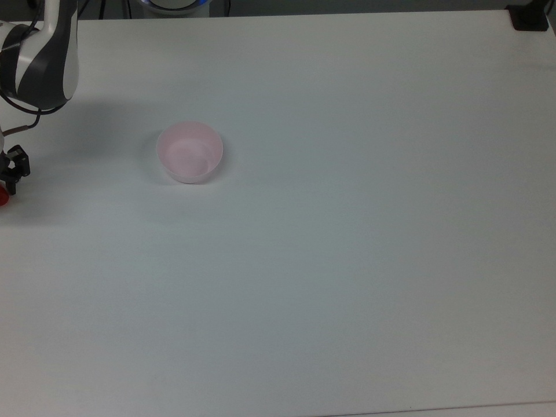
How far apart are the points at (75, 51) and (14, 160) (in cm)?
24.1
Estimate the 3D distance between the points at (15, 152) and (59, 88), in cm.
21.0
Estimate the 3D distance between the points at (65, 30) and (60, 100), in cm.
9.1
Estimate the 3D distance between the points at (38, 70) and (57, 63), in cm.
2.6
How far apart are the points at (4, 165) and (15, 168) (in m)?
0.09
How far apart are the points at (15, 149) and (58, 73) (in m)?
0.23
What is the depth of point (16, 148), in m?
0.84
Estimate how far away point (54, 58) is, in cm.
66.4
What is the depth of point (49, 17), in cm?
66.6
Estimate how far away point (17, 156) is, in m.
0.84
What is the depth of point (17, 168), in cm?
88.2
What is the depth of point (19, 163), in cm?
84.8
